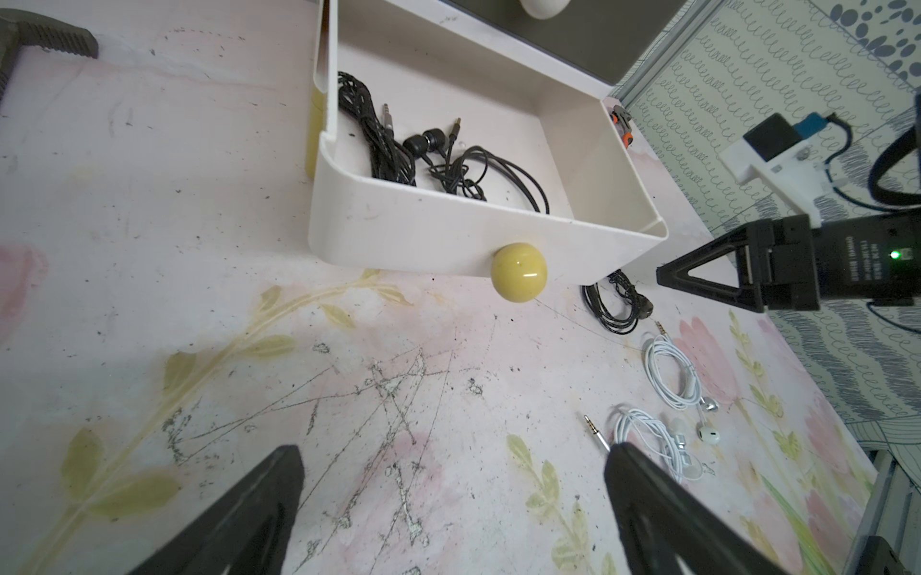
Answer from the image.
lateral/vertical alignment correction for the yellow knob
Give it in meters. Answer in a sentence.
Pointing the fingers straight at the yellow knob calls for a shift of 0.031 meters right and 0.021 meters up.
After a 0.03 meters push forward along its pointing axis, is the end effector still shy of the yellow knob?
yes
